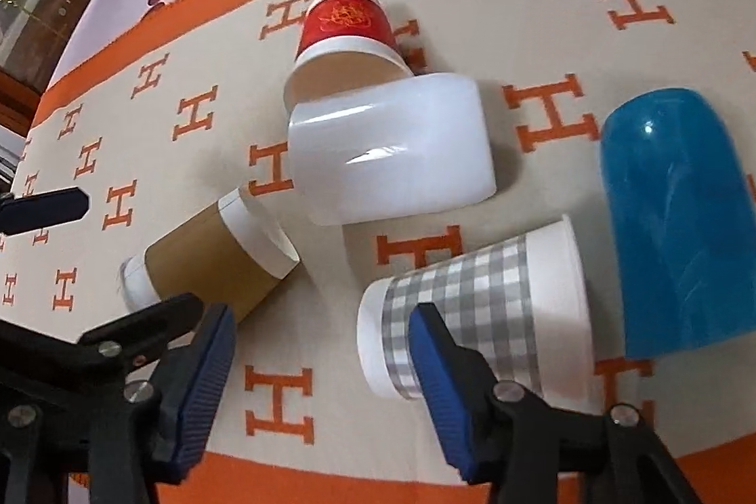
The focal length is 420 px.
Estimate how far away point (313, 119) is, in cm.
19.0
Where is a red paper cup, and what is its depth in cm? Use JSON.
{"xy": [348, 50], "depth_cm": 18.6}
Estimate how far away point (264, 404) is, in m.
0.214
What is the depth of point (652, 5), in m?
0.177
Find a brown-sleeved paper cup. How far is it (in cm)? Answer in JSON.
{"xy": [227, 255], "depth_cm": 19.7}
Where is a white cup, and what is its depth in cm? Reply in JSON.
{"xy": [401, 148], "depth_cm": 17.3}
